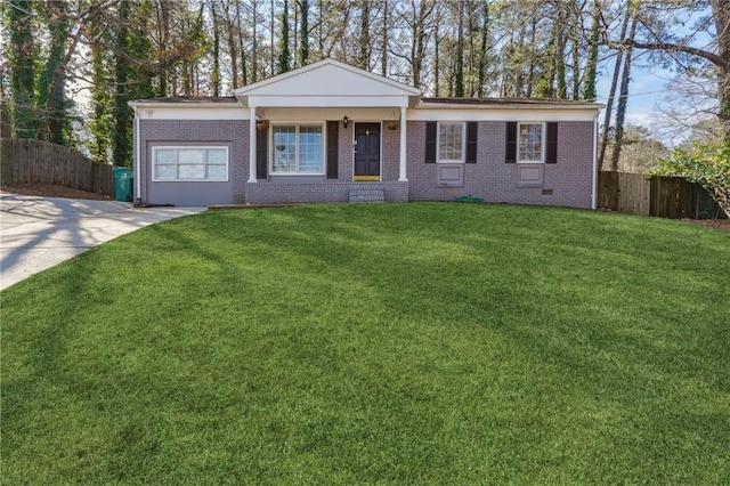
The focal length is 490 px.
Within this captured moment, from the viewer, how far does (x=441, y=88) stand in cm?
2967

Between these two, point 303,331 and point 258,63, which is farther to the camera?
point 258,63

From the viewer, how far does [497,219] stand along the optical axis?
9.07 metres

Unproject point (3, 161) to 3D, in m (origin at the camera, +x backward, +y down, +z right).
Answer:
(-17.14, -2.86, -12.67)

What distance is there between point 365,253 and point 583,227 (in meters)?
4.32

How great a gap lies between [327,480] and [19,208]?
13532mm

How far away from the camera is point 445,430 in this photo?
265cm

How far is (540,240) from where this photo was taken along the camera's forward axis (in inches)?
289

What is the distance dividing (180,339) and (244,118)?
1187cm

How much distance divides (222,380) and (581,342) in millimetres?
2634

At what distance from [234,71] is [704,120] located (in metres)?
23.0

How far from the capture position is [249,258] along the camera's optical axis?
611 cm

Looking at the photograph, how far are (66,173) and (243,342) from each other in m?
20.2

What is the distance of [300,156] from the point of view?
48.8 feet

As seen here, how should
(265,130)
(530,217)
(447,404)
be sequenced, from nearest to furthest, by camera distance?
(447,404) < (530,217) < (265,130)

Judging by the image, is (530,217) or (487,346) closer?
(487,346)

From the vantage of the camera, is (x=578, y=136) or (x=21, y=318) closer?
(x=21, y=318)

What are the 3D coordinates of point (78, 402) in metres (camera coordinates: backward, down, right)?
(-2.96, 0.97, -1.74)

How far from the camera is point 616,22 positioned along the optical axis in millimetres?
15156

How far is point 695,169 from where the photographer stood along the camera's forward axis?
1188cm

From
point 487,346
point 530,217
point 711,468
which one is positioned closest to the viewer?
point 711,468

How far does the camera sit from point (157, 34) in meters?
22.8

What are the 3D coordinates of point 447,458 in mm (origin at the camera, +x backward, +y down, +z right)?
(-2428, 1069, 411)
